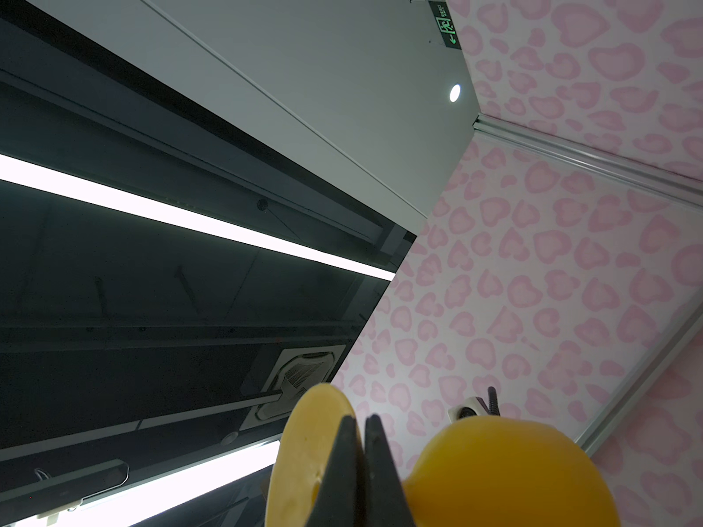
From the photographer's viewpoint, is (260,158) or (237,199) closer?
(260,158)

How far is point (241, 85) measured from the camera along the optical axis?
1391 millimetres

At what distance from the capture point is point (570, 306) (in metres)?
0.624

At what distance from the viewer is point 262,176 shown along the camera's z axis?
218.7 cm

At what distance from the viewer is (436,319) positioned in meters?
0.797

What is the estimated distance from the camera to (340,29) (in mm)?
1531

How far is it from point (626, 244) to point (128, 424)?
268.8cm

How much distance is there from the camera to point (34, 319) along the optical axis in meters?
1.932

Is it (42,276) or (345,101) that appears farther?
(42,276)

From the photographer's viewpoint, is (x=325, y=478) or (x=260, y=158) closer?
(x=325, y=478)

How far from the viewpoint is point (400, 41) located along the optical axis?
1.778m

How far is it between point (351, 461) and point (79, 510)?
0.721m

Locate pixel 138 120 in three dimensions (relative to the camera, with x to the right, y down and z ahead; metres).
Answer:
(-1.125, -0.709, 1.587)

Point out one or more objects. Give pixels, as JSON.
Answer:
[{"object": "green exit sign", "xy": [446, 27]}]

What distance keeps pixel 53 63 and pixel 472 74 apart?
1.759m

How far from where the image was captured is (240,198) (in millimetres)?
2441

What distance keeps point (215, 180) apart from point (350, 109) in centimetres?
113.5

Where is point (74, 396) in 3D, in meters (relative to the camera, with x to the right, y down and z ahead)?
(-1.999, 0.903, 2.168)
